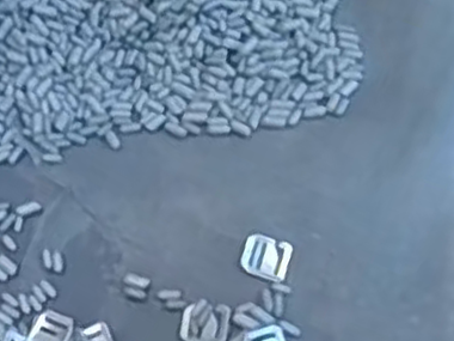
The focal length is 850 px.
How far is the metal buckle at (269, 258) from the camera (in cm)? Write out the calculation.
Edges: (241, 250), (289, 265)
Physical span ≈ 3.8 cm
Span in pixels = √((289 - 241)² + (265 - 250)²) = 50 px
Depth = focal length · physical span / span in pixels = 850 · 3.8 / 50 = 64.6 cm
